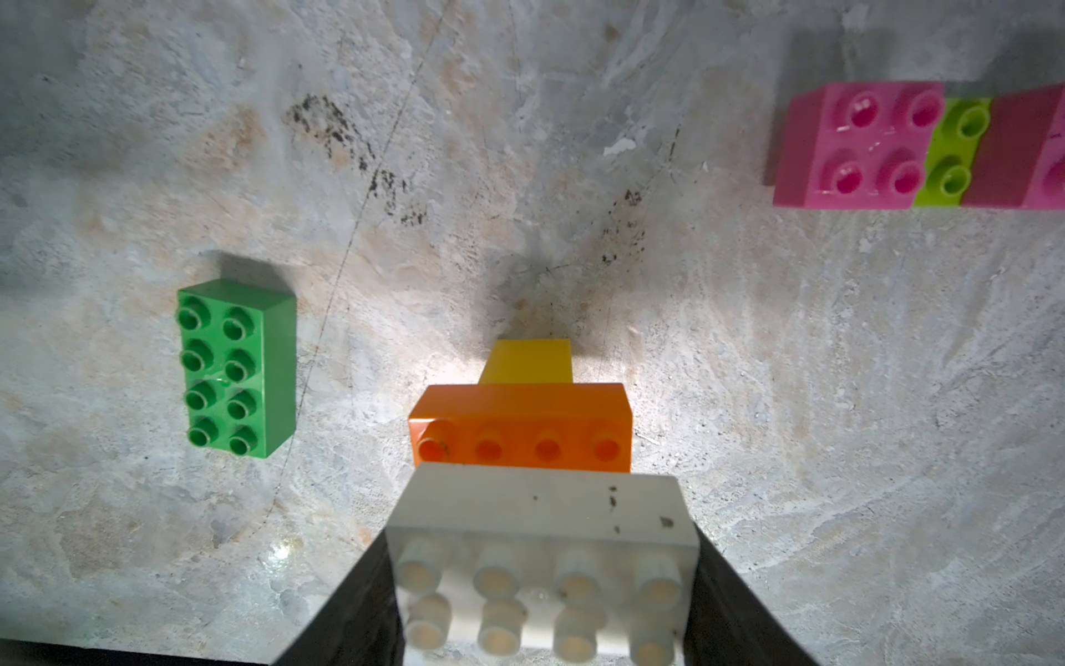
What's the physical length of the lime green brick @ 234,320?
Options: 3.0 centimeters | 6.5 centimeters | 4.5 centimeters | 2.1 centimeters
6.5 centimeters
